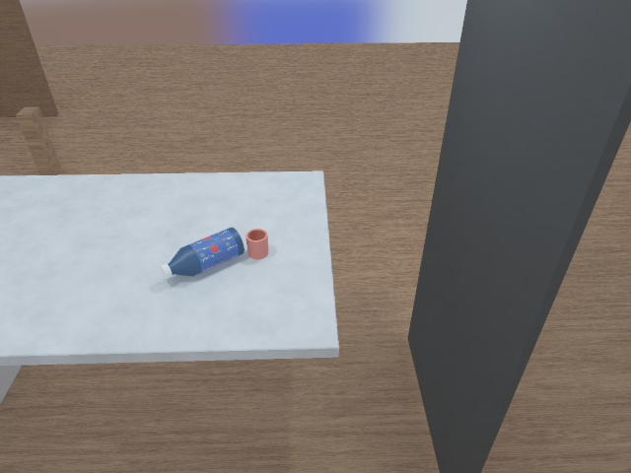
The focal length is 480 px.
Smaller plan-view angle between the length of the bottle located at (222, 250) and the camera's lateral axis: 38 degrees
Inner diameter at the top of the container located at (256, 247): 4.0 cm
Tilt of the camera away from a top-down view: 53 degrees
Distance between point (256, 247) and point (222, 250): 7.7 cm
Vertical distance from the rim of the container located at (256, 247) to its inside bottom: 5.0 cm
